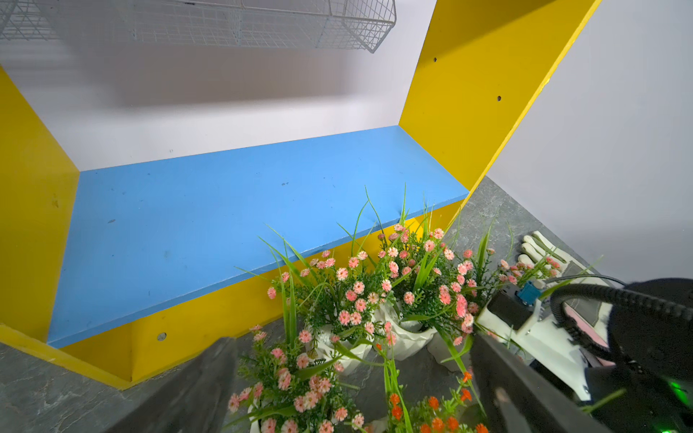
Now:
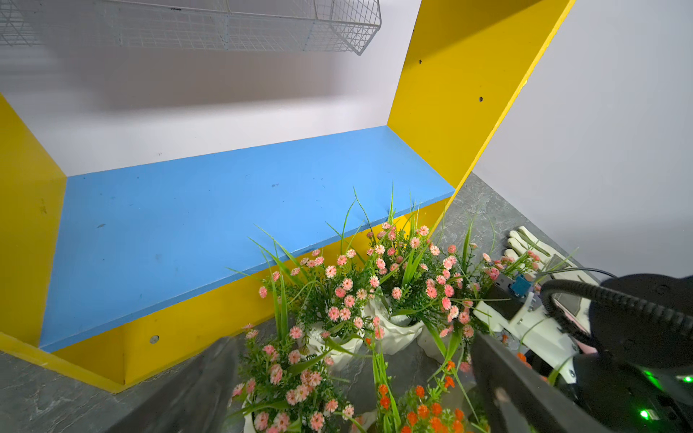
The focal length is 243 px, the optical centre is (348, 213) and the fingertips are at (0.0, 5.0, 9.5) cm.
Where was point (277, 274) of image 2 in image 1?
[286, 275]
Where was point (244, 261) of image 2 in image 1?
[253, 260]
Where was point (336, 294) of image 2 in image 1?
[346, 297]
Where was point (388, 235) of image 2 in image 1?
[400, 237]
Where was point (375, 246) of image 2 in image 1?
[388, 249]
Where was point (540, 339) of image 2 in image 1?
[549, 351]
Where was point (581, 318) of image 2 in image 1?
[599, 327]
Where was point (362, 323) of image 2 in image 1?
[373, 328]
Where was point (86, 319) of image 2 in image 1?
[94, 316]
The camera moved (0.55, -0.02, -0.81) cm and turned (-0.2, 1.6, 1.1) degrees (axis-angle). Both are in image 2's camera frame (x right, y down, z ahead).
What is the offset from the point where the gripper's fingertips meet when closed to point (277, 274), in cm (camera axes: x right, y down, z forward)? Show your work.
Match in image 1: (286, 275)
Lens distortion: small
With the camera's turn undone = (286, 275) rotated by (0.2, -1.6, -1.1) degrees = (280, 276)
Disparity in x = 280 − 277 = 3 px, too small to triangulate
Depth by eye ≈ 23.5 cm
Right of the camera ≈ -6.9 cm
Down from the camera ≈ 5.5 cm
From the fingertips = (right, down, depth) − fingertips = (-6.9, 5.5, 23.5) − (0.0, 5.0, 9.5) = (-6.9, 0.5, 14.0) cm
Would closing now pinch that exact spot? no
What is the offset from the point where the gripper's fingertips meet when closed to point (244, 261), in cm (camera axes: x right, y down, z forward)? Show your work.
Match in image 1: (253, 260)
Lens distortion: small
With the camera's turn undone = (253, 260) rotated by (0.2, -1.6, -1.1) degrees = (246, 262)
Disparity in x = 246 − 244 = 2 px, too small to triangulate
Depth by eye ≈ 25.9 cm
Right of the camera ≈ -11.1 cm
Down from the camera ≈ 4.8 cm
From the fingertips = (right, down, depth) − fingertips = (-11.1, 4.8, 25.9) − (0.0, 5.0, 9.5) = (-11.1, -0.2, 16.4) cm
Would closing now pinch that exact spot? no
